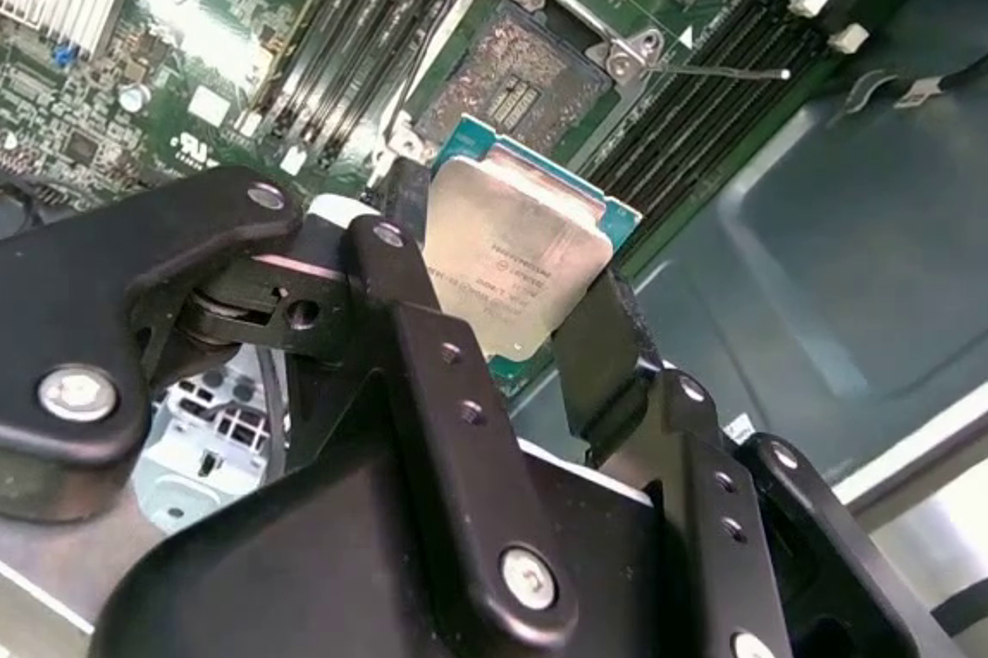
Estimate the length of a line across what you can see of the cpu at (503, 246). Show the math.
Actual size ≈ 4.2 cm
Endpoints: (429, 190), (577, 301)
Size in pixels = √((577 - 429)² + (301 - 190)²) = 185 px
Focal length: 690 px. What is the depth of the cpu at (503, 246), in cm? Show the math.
Distance = focal length × actual size / size in pixels = 690 × 4.2 / 185 = 15.7 cm
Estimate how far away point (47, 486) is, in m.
0.057
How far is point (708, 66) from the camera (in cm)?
24.9
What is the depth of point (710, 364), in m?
0.233
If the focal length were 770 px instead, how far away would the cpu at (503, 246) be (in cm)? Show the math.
Distance = focal length × actual size / size in pixels = 770 × 4.2 / 185 = 17.5 cm
